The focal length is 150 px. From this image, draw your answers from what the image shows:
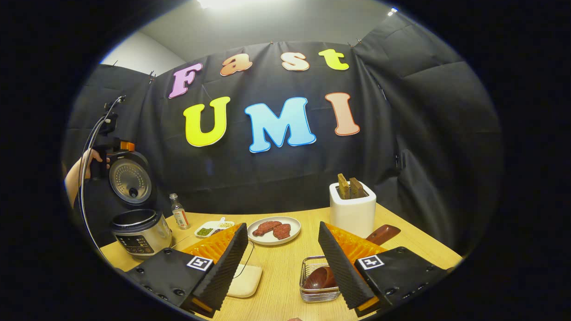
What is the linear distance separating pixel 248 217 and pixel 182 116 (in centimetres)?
77.9

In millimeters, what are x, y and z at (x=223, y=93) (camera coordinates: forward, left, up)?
(732, 360, 449)

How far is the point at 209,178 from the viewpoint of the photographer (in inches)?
28.88

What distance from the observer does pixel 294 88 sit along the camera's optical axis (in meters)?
0.764

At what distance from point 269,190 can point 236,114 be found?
503 mm

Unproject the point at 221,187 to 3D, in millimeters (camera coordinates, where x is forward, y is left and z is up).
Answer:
(738, 351, -167)

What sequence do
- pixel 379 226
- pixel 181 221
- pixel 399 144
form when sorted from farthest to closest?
pixel 399 144
pixel 181 221
pixel 379 226

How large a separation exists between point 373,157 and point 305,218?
54.9 cm

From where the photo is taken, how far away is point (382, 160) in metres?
0.729

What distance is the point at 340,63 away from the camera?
789 millimetres

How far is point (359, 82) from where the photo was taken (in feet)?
2.562

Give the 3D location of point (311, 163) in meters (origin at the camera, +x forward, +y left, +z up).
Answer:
(0.752, -0.132, -0.019)

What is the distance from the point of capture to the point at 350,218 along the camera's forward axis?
34.0 centimetres

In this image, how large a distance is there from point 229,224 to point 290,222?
266 mm

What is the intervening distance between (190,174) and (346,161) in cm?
89.1

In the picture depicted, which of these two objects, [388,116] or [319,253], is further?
[388,116]

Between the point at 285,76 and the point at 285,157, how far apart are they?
562mm

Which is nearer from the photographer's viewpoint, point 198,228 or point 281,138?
point 198,228

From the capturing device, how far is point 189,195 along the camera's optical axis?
2.389 feet

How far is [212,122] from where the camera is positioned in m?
0.729

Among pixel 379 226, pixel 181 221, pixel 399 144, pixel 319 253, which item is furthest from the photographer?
pixel 399 144

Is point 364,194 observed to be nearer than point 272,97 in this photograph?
Yes

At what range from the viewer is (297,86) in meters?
0.765
